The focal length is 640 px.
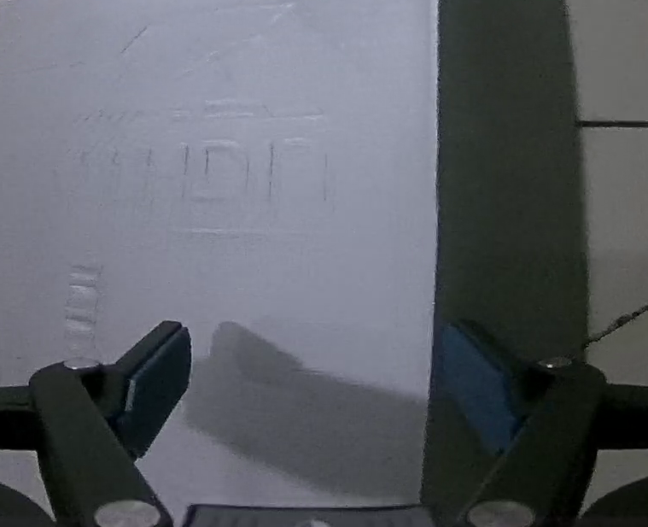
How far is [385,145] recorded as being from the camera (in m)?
0.147

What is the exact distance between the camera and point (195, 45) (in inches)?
6.55

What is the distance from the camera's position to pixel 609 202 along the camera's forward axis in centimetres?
18.5

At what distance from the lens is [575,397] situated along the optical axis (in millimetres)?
87

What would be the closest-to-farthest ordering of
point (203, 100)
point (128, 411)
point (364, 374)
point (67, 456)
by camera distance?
point (67, 456), point (128, 411), point (364, 374), point (203, 100)

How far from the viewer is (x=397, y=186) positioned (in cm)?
14.4

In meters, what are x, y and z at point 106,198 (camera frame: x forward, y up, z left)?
(0.166, 0.017, 0.059)

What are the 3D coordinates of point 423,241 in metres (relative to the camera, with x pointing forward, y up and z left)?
(0.140, 0.005, -0.022)

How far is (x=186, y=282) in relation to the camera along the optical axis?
0.508 ft

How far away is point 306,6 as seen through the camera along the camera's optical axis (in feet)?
0.523

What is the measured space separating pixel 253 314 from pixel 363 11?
8.1 centimetres

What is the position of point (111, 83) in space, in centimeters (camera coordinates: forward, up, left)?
(17.2, 5.1, 6.1)

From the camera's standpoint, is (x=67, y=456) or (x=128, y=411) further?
(x=128, y=411)

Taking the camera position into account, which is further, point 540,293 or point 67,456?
point 540,293

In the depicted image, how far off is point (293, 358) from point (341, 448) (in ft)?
0.076

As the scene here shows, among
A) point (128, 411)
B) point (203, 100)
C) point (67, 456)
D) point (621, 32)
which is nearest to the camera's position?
point (67, 456)

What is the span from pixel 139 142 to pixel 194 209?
27 millimetres

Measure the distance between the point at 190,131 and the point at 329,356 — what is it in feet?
0.224

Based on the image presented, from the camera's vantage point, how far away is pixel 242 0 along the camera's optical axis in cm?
16.5

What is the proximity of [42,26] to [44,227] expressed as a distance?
0.069 meters

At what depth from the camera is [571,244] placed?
0.593 feet

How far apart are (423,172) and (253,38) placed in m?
0.060

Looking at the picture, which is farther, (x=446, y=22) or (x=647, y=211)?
(x=647, y=211)
